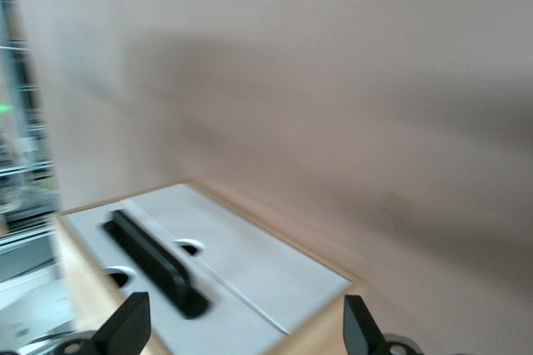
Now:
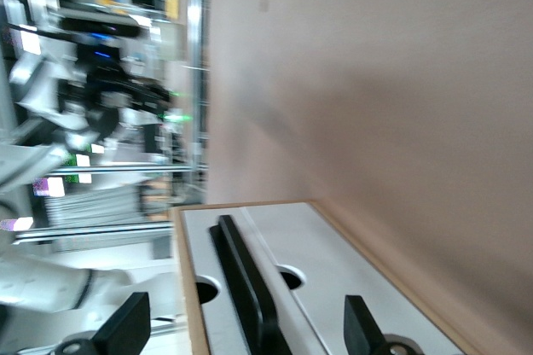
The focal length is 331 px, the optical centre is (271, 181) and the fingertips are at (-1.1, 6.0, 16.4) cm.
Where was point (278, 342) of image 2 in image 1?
[196, 295]
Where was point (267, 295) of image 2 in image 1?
[178, 264]
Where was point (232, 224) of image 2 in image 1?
[125, 217]
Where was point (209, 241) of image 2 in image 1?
[107, 237]
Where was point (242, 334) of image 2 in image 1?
[167, 298]
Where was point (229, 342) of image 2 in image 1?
[157, 307]
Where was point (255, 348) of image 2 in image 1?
[179, 304]
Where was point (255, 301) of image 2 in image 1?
[170, 270]
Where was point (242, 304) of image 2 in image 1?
[158, 277]
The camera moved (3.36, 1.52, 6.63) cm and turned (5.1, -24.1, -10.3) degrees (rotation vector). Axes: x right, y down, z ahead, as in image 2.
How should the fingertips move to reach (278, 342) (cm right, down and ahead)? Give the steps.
Match in image 1: (196, 295)
Lens distortion: small
Corrected for the turn = (196, 295) rotated by (-5.1, 24.1, 10.3) degrees = (314, 324)
Shift in x = 314 - 278 = 36 px
Pixels from centre = 314 - 271 = 43 px
Depth = (focal length * move right - pixels from centre * move ahead) / shift = (331 * 3.36 - 43 * 6.63) / 36 = (1112.16 - 285.09) / 36 = 827.07 / 36 = 23.0 cm
Right of the camera = (x - centre x) * depth / focal length = (278 - 271) * 23.0 / 331 = 0.5 cm
Down from the camera = (y - centre y) * depth / focal length = (342 - 181) * 23.0 / 331 = 11.2 cm
From the fingertips = (right, down, depth) - fingertips = (0.5, 11.2, 23.0) - (-1.1, 6.0, 16.4) = (1.6, 5.2, 6.6) cm
Is that point where the fingertips would close? no
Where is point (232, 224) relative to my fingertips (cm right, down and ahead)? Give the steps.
Match in image 1: (125, 217)
Lens distortion: small
Corrected for the turn = (125, 217) rotated by (-5.1, 24.1, 10.3) degrees = (265, 230)
Shift in x = 265 - 232 = 33 px
Pixels from centre = 265 - 271 = -6 px
Depth = (focal length * move right - pixels from centre * move ahead) / shift = (331 * 3.36 - (-6) * 6.63) / 33 = (1112.16 - (-39.78)) / 33 = 1151.94 / 33 = 34.9 cm
Right of the camera = (x - centre x) * depth / focal length = (232 - 271) * 34.9 / 331 = -4.1 cm
Down from the camera = (y - centre y) * depth / focal length = (224 - 181) * 34.9 / 331 = 4.5 cm
From the fingertips = (right, down, depth) - fingertips = (-4.1, 4.5, 34.9) - (-1.1, 6.0, 16.4) = (-3.0, -1.5, 18.5) cm
Is that point where the fingertips would close? no
